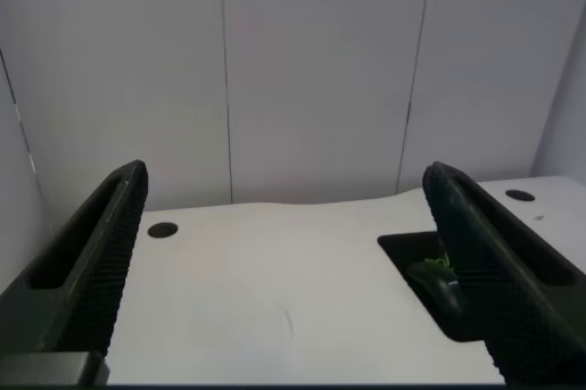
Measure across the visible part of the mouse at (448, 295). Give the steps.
True size ≈ 10.6 cm
Opposite edges: (421, 261), (465, 315)
Size in pixels = √((465 - 421)² + (315 - 261)²) = 70 px
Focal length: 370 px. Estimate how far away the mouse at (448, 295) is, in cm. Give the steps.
Distance = focal length × true size / size in pixels = 370 × 10.6 / 70 = 56.0 cm
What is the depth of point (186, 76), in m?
0.725
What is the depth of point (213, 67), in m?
0.728
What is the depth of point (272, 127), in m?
0.797
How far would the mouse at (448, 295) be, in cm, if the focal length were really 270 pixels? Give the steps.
Distance = focal length × true size / size in pixels = 270 × 10.6 / 70 = 40.9 cm
